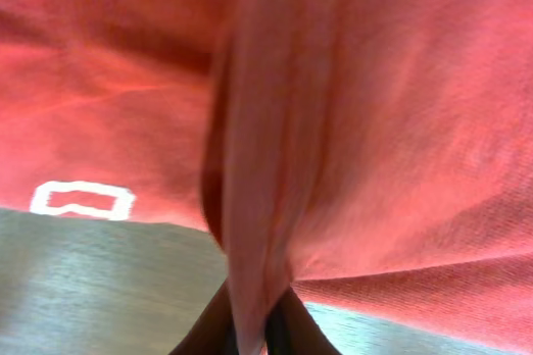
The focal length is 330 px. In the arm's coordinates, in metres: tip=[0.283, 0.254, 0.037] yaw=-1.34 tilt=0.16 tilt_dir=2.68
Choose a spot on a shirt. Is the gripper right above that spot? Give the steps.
Shirt: at (257, 192)
Going straight down, the gripper lands at: (262, 227)
Error right in the image: about -0.002 m
Error up in the image: about 0.013 m
Image right, in the arm's axes = (cos(yaw), sin(yaw)) = (cos(-1.34), sin(-1.34)) = (0.229, -0.973)
Image up, in the arm's axes = (-sin(yaw), cos(yaw)) = (0.973, 0.229)
Move = error right * image right + error up * image up = -0.002 * (0.229, -0.973) + 0.013 * (0.973, 0.229) = (0.012, 0.005) m
New position = tip + move = (0.283, 0.254) + (0.012, 0.005) = (0.295, 0.259) m
Length of the move = sqrt(0.012^2 + 0.005^2) = 0.013 m
Lined up (within 0.02 m)? 0.013 < 0.02, so yes
